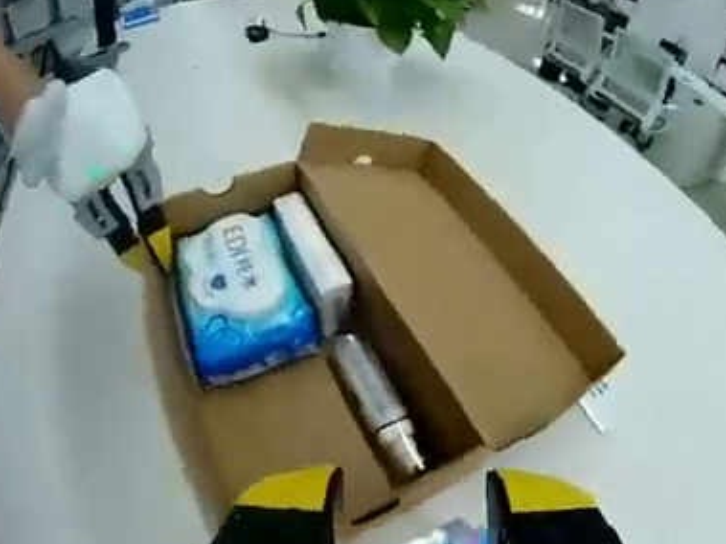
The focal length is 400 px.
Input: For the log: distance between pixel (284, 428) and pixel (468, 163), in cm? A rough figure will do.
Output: It comes to 45 cm.
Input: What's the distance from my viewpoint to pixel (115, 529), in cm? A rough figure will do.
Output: The camera is 21 cm from pixel (115, 529).
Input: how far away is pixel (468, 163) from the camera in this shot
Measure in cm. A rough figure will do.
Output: Around 56 cm.
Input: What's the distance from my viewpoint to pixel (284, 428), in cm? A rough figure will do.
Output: 29 cm.
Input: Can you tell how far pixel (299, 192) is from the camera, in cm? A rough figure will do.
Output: Pixel (299, 192) sits about 37 cm away.
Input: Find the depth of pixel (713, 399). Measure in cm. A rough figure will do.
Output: Close to 33 cm.
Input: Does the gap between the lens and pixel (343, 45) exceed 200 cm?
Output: No
